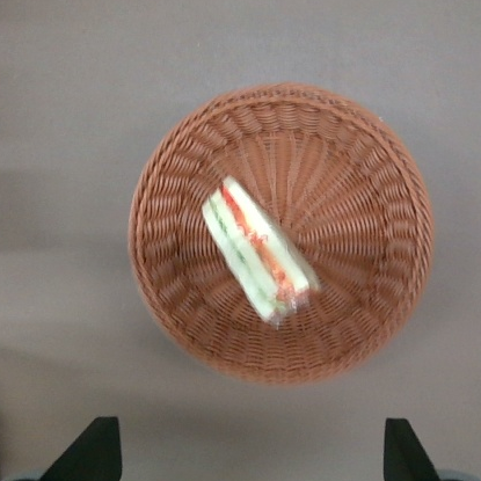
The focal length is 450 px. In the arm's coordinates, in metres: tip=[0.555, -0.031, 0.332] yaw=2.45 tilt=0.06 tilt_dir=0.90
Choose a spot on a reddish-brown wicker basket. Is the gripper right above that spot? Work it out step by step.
Reddish-brown wicker basket: pixel (323, 165)
Spot straight below the gripper: (272, 287)
Error right in the picture ≈ 0.051 m
Error up in the picture ≈ 0.100 m
Picture right, in the arm's axes = (cos(yaw), sin(yaw)) = (cos(2.45), sin(2.45)) = (-0.770, 0.638)
Picture up, in the arm's axes = (-sin(yaw), cos(yaw)) = (-0.638, -0.770)
Move = error right * picture right + error up * picture up = 0.051 * (-0.770, 0.638) + 0.100 * (-0.638, -0.770) = (-0.103, -0.044) m
Goal = tip + move = (0.555, -0.031) + (-0.103, -0.044) = (0.452, -0.075) m
Length of the move = sqrt((-0.103)^2 + (-0.044)^2) = 0.112 m
Lined up (within 0.02 m)? 0.112 >= 0.02, so no
